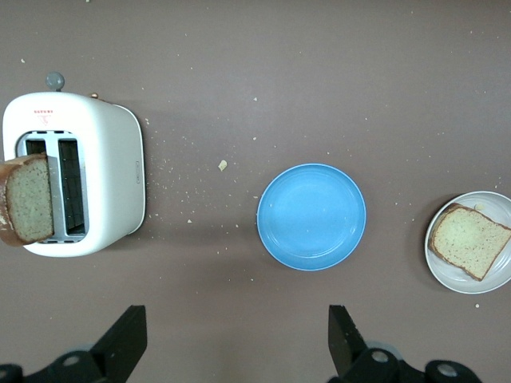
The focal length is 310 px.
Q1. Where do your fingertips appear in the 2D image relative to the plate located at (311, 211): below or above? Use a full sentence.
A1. In the 2D image, the fingertips are below the plate located at (311, 211).

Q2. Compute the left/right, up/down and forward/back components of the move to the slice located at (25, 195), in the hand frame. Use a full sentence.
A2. In the end effector's own frame, reaching the slice located at (25, 195) takes a move of 266mm to the left, 44mm up and 205mm forward.

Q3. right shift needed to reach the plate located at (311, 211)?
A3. yes

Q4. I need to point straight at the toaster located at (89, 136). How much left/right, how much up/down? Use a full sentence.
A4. Lining the jaws up with the toaster located at (89, 136) requires a translation of 209mm to the left and 118mm up.

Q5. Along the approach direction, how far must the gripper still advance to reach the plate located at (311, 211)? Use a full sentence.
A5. The approach-axis offset between the TCP and the plate located at (311, 211) is 415mm.

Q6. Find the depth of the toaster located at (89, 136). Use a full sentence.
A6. The z-distance from the camera to the toaster located at (89, 136) is 400mm.

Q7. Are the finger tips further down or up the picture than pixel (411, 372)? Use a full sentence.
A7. The finger tips are further up in the picture.

